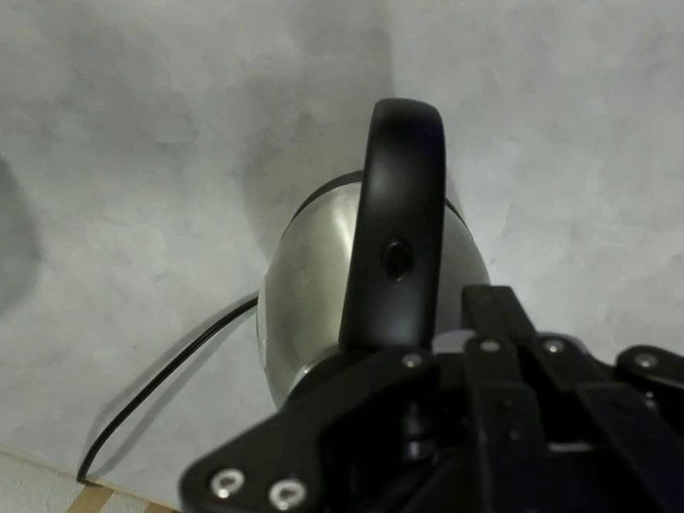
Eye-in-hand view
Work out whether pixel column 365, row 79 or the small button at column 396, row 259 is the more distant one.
pixel column 365, row 79

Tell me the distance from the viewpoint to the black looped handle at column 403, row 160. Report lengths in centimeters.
24.0

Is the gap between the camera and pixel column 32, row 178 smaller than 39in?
yep

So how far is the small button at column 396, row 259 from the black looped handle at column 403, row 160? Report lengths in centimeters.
4.4

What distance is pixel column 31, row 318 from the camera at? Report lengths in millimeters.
519

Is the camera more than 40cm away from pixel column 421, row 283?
nope

